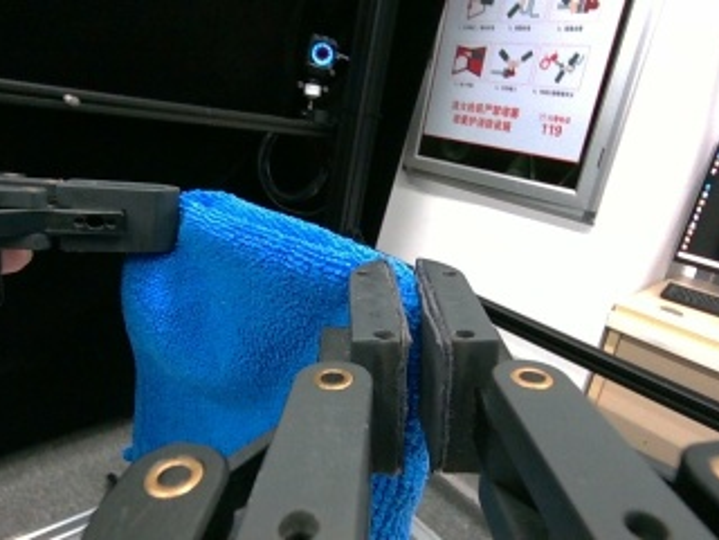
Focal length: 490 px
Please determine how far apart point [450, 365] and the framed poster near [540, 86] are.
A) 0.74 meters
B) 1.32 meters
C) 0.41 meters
B
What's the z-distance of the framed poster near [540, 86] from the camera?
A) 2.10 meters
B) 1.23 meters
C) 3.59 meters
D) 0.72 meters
B
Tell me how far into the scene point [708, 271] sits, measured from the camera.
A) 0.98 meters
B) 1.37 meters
B
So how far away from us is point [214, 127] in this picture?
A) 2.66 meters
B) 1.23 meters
B
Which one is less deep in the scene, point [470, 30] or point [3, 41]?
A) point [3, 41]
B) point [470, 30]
A
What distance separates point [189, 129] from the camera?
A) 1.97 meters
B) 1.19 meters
B
